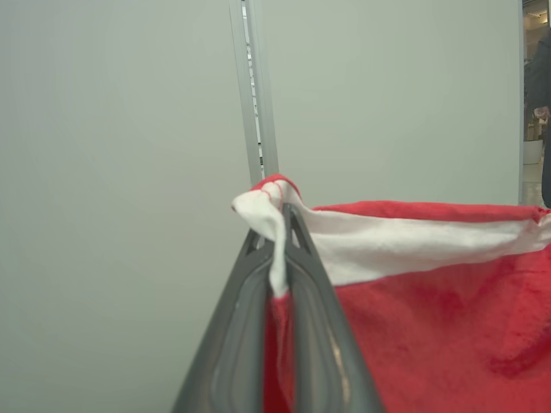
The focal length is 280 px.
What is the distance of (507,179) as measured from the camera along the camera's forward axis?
1038 millimetres

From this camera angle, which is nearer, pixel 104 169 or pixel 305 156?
pixel 104 169

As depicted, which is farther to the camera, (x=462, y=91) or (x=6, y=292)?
(x=462, y=91)

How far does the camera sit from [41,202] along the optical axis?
1.692 ft

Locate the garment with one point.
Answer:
(461, 309)

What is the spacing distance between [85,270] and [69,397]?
283 mm

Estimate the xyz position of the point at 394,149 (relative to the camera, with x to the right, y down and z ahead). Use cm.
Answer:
(34.9, -16.9, 83.0)

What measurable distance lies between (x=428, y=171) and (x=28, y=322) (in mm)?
1093

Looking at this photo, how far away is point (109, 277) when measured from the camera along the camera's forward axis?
0.580 meters

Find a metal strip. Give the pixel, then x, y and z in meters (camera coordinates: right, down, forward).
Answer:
[253, 86], at (-0.051, -0.289, 0.660)

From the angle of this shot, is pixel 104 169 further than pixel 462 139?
No

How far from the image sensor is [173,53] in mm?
579

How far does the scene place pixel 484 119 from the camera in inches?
37.48

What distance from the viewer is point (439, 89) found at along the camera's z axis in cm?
86.1

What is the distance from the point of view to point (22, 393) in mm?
537

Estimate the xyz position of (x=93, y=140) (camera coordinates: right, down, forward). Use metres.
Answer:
(-0.366, -0.133, 0.541)

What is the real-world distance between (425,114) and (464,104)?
0.170 m

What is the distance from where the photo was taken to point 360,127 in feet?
2.554

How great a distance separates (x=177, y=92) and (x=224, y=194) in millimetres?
248
